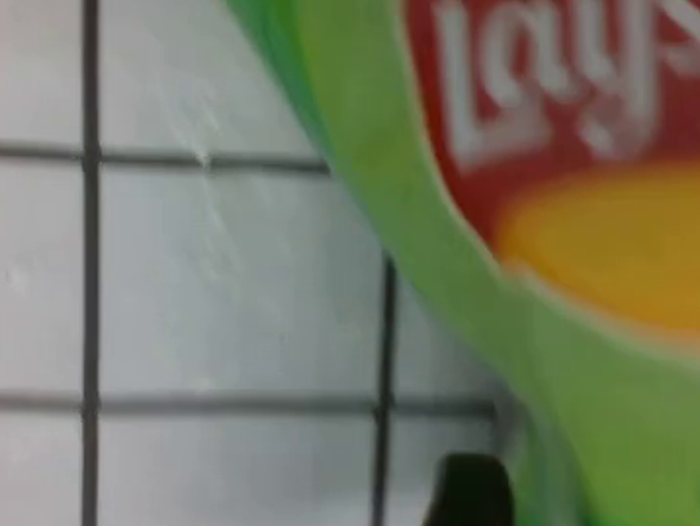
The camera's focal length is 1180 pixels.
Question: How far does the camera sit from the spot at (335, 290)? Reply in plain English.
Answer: The camera sees the spot at (335, 290) at a depth of 24.5 centimetres.

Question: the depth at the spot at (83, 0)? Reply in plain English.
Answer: Judging by eye, the spot at (83, 0) is 22.8 centimetres from the camera.

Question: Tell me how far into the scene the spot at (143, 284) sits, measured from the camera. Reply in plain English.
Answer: The depth of the spot at (143, 284) is 24.0 centimetres.

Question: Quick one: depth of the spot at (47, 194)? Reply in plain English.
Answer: The z-distance from the camera to the spot at (47, 194) is 23.4 centimetres.

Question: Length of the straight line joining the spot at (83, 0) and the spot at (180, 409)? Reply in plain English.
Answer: The Euclidean distance from the spot at (83, 0) to the spot at (180, 409) measures 8.4 centimetres.

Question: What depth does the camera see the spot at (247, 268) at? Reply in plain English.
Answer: From the viewpoint of this photo, the spot at (247, 268) is 24.2 centimetres away.

